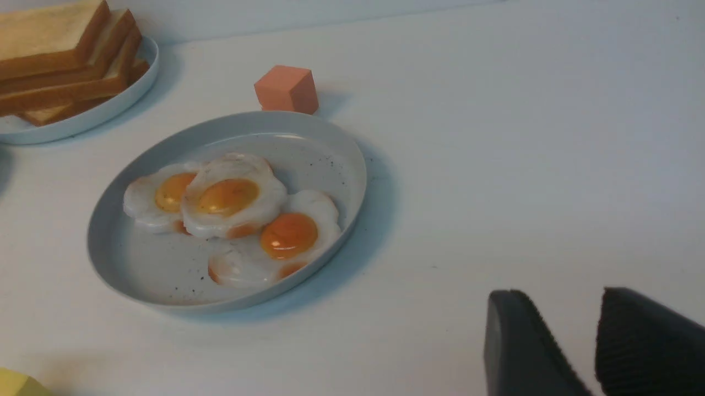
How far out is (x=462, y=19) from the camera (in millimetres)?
510

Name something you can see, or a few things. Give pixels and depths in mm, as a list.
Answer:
- eggs [226,198]: 334 mm

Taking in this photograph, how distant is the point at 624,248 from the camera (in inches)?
11.13

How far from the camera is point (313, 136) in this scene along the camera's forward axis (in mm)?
389

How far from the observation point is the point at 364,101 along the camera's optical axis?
431 millimetres

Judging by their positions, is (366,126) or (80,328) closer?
(80,328)

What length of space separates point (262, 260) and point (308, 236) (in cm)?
3.1

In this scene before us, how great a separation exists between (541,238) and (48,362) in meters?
0.29

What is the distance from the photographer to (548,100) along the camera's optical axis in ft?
1.29

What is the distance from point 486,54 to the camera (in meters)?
0.46

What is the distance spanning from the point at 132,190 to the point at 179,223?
50mm

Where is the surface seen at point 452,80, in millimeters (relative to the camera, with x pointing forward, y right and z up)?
(434, 77, 110)

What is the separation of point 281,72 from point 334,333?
23.5cm

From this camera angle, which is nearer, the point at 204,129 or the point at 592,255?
the point at 592,255

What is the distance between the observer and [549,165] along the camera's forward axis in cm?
34.0

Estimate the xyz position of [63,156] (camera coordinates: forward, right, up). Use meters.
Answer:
(0.432, -0.258, 0.044)

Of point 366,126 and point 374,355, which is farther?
point 366,126

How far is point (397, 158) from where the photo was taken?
36.9cm
